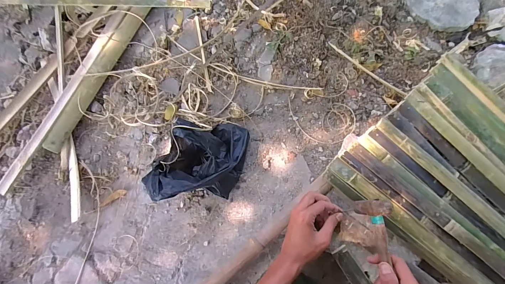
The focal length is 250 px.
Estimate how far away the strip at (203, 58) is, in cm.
66.4
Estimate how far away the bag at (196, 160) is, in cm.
55.8
